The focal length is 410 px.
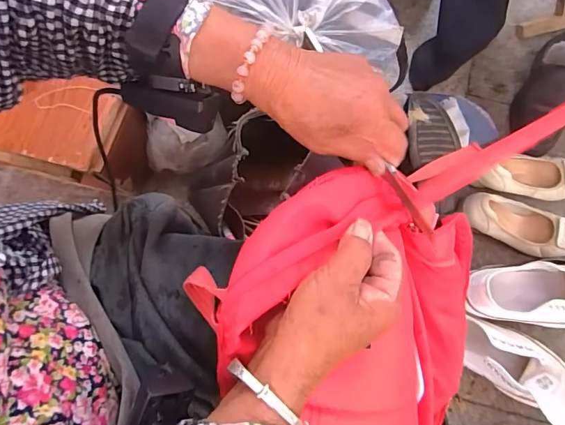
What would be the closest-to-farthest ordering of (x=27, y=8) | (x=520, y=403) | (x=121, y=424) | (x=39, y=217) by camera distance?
1. (x=27, y=8)
2. (x=121, y=424)
3. (x=39, y=217)
4. (x=520, y=403)

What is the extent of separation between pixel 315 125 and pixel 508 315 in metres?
0.541

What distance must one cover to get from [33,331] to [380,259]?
0.235m

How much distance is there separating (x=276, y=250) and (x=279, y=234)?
0.011 metres

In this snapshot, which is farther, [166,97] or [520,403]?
[520,403]

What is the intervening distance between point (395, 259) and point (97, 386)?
0.226m

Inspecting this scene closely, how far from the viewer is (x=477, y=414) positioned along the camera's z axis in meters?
0.668

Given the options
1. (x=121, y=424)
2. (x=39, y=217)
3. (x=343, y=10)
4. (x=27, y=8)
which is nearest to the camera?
(x=27, y=8)

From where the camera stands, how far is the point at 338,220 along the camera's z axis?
283mm

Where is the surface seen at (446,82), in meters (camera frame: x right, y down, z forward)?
(0.346, -0.273, 0.824)

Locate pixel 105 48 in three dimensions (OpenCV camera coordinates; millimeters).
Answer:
(-113, -106, 266)

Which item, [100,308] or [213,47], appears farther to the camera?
[100,308]

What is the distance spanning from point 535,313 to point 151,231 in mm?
579

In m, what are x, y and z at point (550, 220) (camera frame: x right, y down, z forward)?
(0.488, 0.014, 0.711)

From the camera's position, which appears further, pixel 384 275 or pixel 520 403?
pixel 520 403

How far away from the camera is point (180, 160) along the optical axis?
717 mm

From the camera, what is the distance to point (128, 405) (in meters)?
0.302

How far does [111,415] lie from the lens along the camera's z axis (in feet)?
1.026

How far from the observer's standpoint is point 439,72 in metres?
0.782

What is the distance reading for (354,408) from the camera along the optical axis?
1.038 ft

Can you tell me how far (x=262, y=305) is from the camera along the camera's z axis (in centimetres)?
26.0

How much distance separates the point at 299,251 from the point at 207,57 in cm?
14.0

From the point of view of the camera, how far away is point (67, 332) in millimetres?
301
